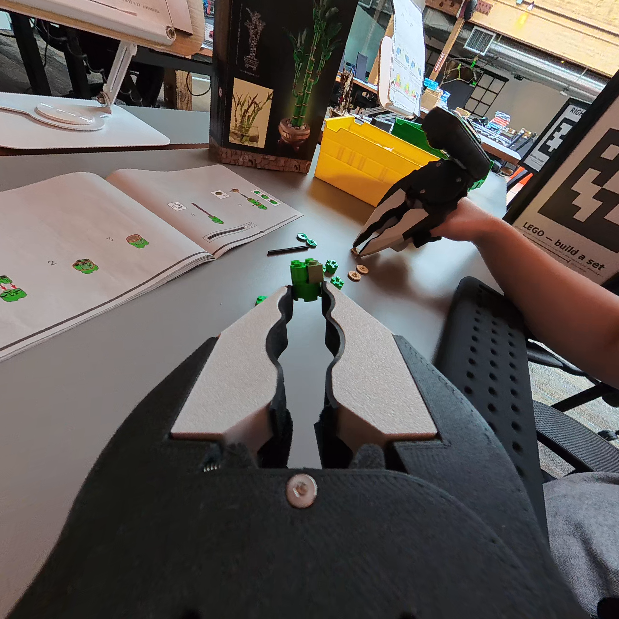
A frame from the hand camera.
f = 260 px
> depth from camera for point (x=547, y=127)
1.345m
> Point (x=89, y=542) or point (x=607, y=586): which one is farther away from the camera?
point (x=607, y=586)
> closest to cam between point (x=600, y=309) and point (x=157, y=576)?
point (x=157, y=576)
